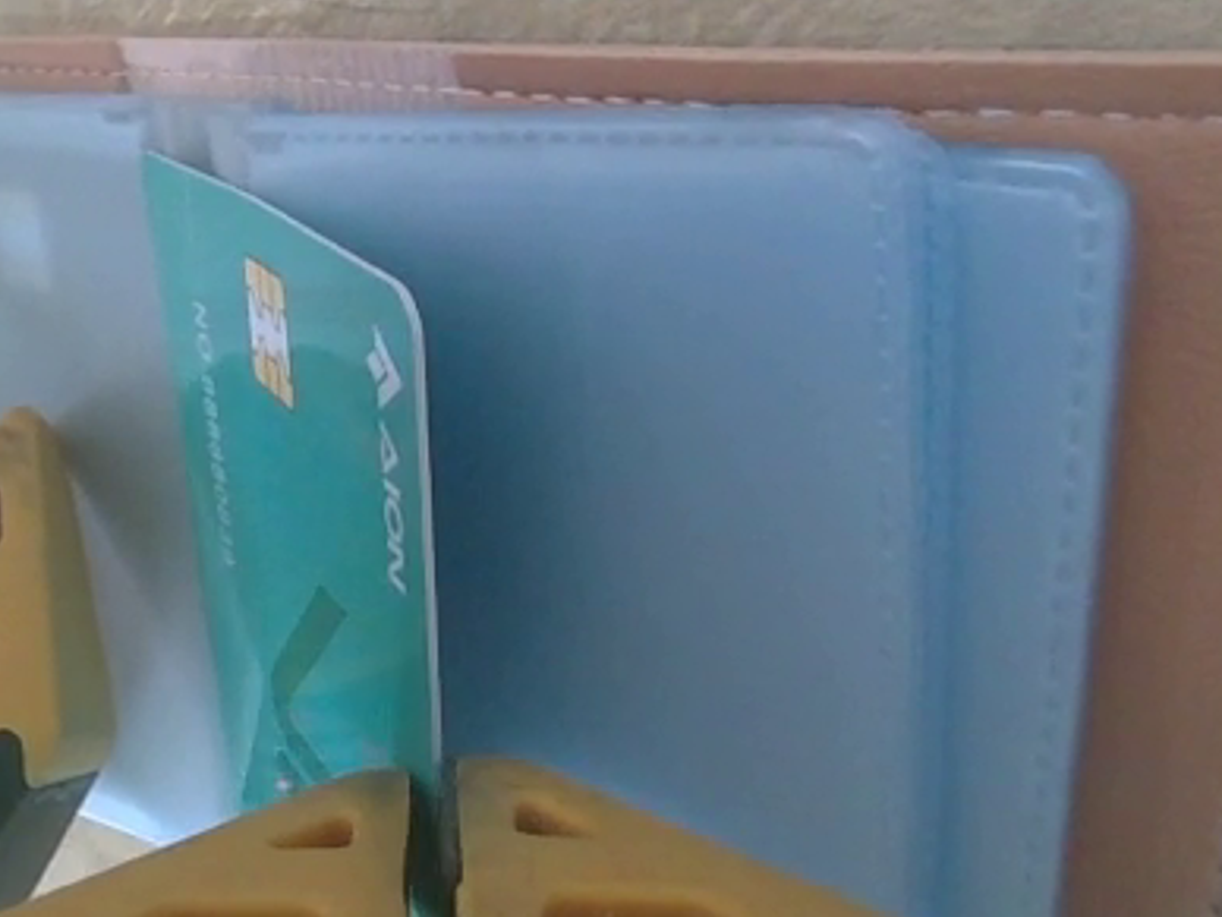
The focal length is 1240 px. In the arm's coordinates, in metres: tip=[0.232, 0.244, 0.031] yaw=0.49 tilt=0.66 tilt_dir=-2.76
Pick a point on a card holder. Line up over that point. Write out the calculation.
Card holder: at (1195, 414)
Spot straight below the gripper: (573, 698)
Gap right in the image ≈ 0.039 m
Gap up in the image ≈ 0.038 m
Image right, in the arm's axes = (cos(yaw), sin(yaw)) = (cos(0.49), sin(0.49)) = (0.882, 0.471)
Image up, in the arm's axes = (-sin(yaw), cos(yaw)) = (-0.471, 0.882)
Move = gap right * image right + gap up * image up = 0.039 * (0.882, 0.471) + 0.038 * (-0.471, 0.882) = (0.017, 0.052) m
Target = tip + move = (0.232, 0.244) + (0.017, 0.052) = (0.249, 0.296) m
Distance to move = sqrt(0.017^2 + 0.052^2) = 0.055 m
Lined up before the move (within 0.02 m)? 0.055 >= 0.02, so no
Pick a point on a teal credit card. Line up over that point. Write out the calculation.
Teal credit card: at (313, 540)
Spot straight below the gripper: (573, 698)
Gap right in the image ≈ -0.020 m
Gap up in the image ≈ 0.014 m
Image right, in the arm's axes = (cos(yaw), sin(yaw)) = (cos(0.49), sin(0.49)) = (0.882, 0.471)
Image up, in the arm's axes = (-sin(yaw), cos(yaw)) = (-0.471, 0.882)
Move = gap right * image right + gap up * image up = -0.020 * (0.882, 0.471) + 0.014 * (-0.471, 0.882) = (-0.024, 0.003) m
Target = tip + move = (0.232, 0.244) + (-0.024, 0.003) = (0.208, 0.247) m
Distance to move = sqrt((-0.024)^2 + 0.003^2) = 0.024 m
Lined up before the move (within 0.02 m)? 0.024 >= 0.02, so no
